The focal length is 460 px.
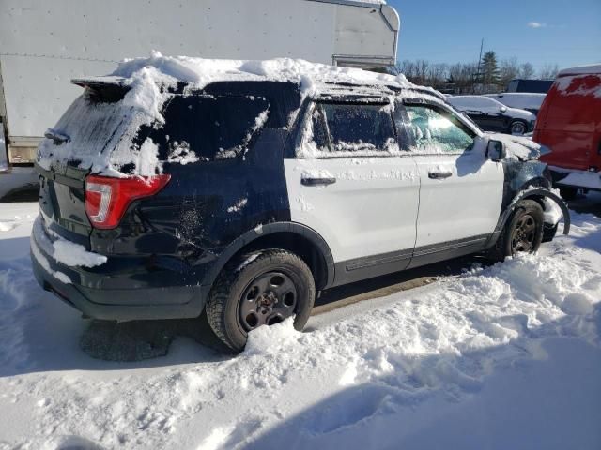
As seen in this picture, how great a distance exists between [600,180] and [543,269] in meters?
3.61

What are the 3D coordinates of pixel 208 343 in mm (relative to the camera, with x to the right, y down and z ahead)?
(-652, 837, 3221)

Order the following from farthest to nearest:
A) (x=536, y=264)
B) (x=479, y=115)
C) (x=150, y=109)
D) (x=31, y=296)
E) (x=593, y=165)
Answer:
(x=479, y=115), (x=593, y=165), (x=536, y=264), (x=31, y=296), (x=150, y=109)

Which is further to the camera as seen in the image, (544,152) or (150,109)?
(544,152)

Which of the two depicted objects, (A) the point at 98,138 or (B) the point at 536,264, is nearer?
(A) the point at 98,138

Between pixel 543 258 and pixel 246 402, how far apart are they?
352cm

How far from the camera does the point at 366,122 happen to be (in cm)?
345

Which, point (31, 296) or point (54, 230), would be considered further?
point (31, 296)

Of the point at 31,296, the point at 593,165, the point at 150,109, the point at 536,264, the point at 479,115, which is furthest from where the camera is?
the point at 479,115

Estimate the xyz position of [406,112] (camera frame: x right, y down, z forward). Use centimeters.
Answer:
(85, -91, 369)

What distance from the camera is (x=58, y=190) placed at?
2.74 meters

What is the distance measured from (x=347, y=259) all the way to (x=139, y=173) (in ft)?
5.28

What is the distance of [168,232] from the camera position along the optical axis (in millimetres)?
2590

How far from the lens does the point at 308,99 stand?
3.12 m

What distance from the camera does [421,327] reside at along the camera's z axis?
334 centimetres

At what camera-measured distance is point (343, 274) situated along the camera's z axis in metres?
3.41

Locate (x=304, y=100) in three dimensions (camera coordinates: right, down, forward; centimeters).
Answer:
(3, -85, 311)

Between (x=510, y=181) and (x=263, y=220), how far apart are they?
2.76 metres

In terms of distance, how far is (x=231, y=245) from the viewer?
2.79 m

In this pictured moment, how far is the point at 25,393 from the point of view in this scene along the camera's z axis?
2602 millimetres

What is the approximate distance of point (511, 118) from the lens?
18516mm

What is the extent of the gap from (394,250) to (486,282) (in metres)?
1.09

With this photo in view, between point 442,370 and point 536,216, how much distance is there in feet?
9.27
